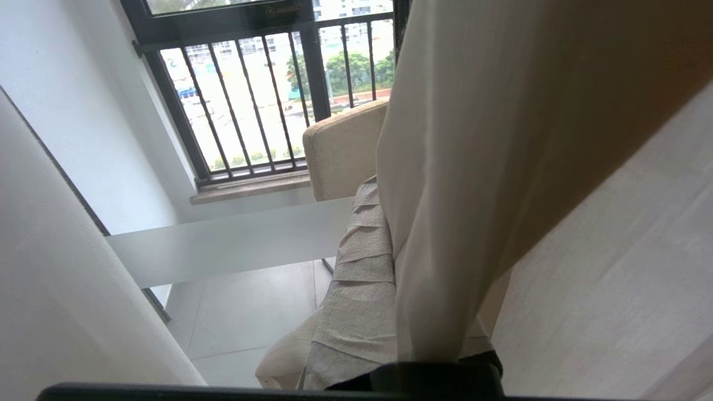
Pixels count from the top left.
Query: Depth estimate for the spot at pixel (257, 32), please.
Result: 4.9 ft
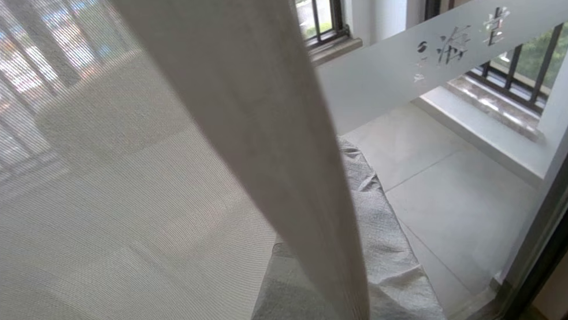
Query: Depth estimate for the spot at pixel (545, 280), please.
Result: 3.4 ft
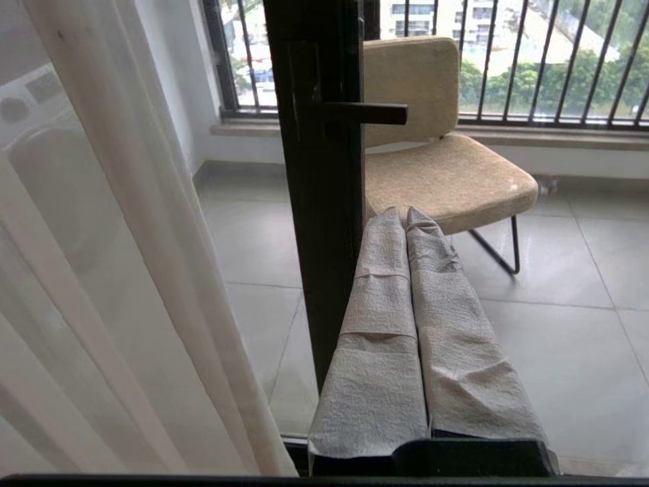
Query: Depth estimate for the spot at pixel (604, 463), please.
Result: 3.6 ft
